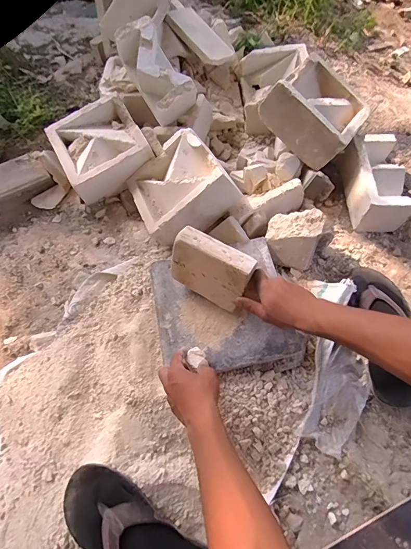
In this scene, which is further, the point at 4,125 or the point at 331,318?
the point at 4,125

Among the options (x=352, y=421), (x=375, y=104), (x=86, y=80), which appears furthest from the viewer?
(x=86, y=80)

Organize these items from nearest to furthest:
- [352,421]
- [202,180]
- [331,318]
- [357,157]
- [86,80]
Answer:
1. [331,318]
2. [352,421]
3. [202,180]
4. [357,157]
5. [86,80]

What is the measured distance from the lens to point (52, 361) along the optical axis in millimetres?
670

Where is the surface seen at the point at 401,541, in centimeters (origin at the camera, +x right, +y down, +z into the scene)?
(25.1, 34.2, 45.2)

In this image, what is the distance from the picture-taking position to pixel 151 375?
0.618 m

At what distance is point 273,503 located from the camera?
1.883 ft

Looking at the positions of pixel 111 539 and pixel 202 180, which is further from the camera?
pixel 202 180

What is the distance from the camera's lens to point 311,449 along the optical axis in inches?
24.24

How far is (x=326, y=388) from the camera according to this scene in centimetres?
64.3

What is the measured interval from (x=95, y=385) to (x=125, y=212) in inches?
16.36

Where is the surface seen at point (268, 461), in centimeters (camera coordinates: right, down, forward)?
(10.6, 31.3, 59.3)

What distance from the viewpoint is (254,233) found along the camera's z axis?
30.23 inches

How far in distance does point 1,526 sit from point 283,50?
120.4 centimetres

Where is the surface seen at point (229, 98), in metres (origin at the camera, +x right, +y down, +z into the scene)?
(0.067, -0.500, 1.002)

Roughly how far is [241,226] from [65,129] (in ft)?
1.621

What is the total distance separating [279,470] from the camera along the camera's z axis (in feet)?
1.944

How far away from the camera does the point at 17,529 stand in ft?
1.825

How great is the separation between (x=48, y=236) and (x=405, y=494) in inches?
34.48

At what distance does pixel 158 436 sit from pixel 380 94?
1.055 meters

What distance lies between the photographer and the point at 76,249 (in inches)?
32.16

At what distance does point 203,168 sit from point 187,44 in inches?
16.90
